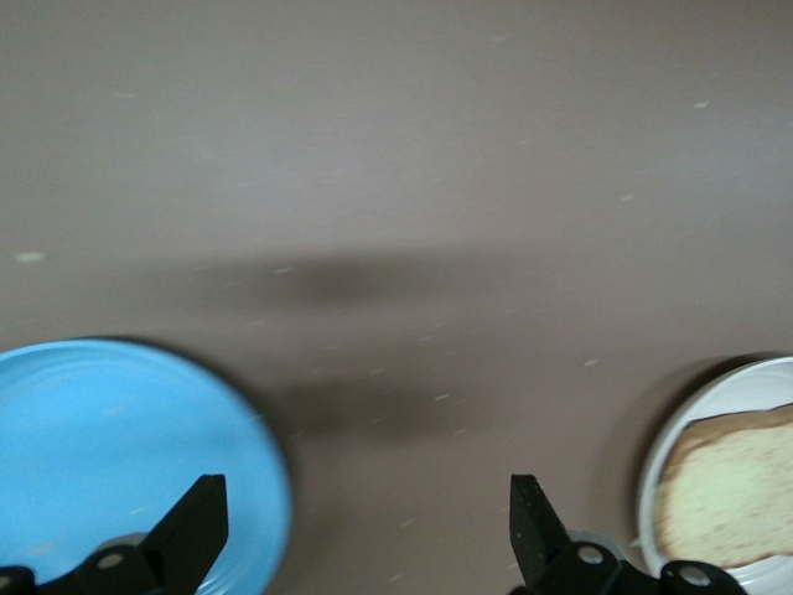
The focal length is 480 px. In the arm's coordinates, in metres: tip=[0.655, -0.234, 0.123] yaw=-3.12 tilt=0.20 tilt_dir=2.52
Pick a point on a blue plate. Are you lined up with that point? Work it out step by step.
Blue plate: at (114, 424)
Where the gripper would land: (349, 360)
Gap right in the image ≈ -0.135 m
Gap up in the image ≈ -0.025 m
Image right, in the arm's axes = (cos(yaw), sin(yaw)) = (cos(-3.12), sin(-3.12)) = (-1.000, -0.022)
Image up, in the arm's axes = (-sin(yaw), cos(yaw)) = (0.022, -1.000)
Move = gap right × image right + gap up × image up = -0.135 × (-1.000, -0.022) + (-0.025) × (0.022, -1.000) = (0.134, 0.028) m
Goal = tip + move = (0.655, -0.234) + (0.134, 0.028) = (0.789, -0.206) m
Distance to move = √(0.134² + 0.028²) = 0.137 m
Lined up (within 0.02 m)? 0.137 ≥ 0.02, so no
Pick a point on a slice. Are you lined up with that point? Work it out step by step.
Slice: at (725, 486)
Where the gripper would land: (349, 360)
Gap right in the image ≈ 0.255 m
Gap up in the image ≈ -0.104 m
Image right, in the arm's axes = (cos(yaw), sin(yaw)) = (cos(-3.12), sin(-3.12)) = (-1.000, -0.022)
Image up, in the arm's axes = (-sin(yaw), cos(yaw)) = (0.022, -1.000)
Move = gap right × image right + gap up × image up = 0.255 × (-1.000, -0.022) + (-0.104) × (0.022, -1.000) = (-0.257, 0.098) m
Goal = tip + move = (0.655, -0.234) + (-0.257, 0.098) = (0.398, -0.136) m
Distance to move = √((-0.257)² + 0.098²) = 0.275 m
Lined up (within 0.02 m)? 0.275 ≥ 0.02, so no
